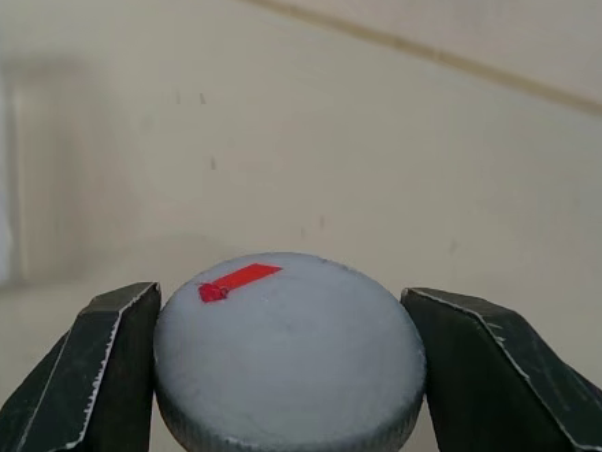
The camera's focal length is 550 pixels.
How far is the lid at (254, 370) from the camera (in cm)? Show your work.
Physical size ~ 4.3 cm
Edges: (155, 370), (424, 370)
Size in the image = 424 - 155 = 269 px
Distance = focal length * physical size / size in the image = 550 * 4.3 / 269 = 8.8 cm
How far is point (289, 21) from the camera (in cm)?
24.8
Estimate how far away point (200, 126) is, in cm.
20.0
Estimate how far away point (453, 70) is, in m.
0.234
